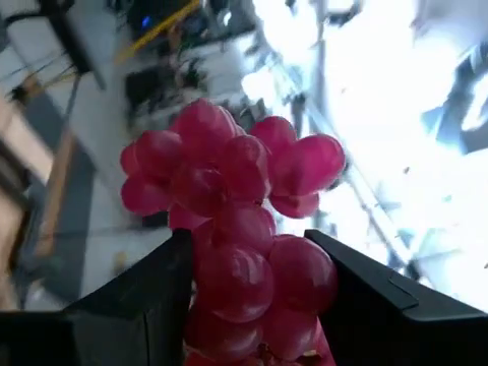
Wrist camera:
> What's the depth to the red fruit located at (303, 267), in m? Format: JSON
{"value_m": 0.082}
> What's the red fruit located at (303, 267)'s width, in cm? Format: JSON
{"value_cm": 1.6}
